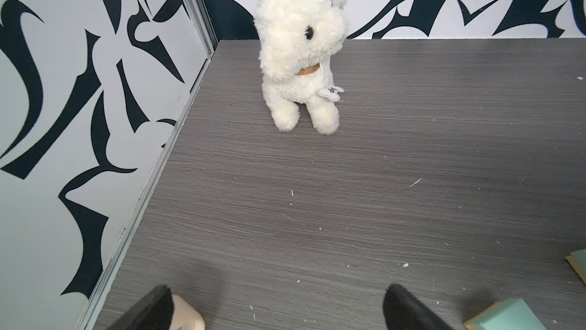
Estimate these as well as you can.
(1) The white plush dog left of the gripper? Answer yes or no.
Solution: No.
(2) What's the camera's distance to the white plush dog? Tell me briefly.
Solution: It's 25.0 cm away.
(3) In the camera's picture, would you move the gripper up or down to point at the white plush dog? Tell me briefly.
Solution: Direction: up.
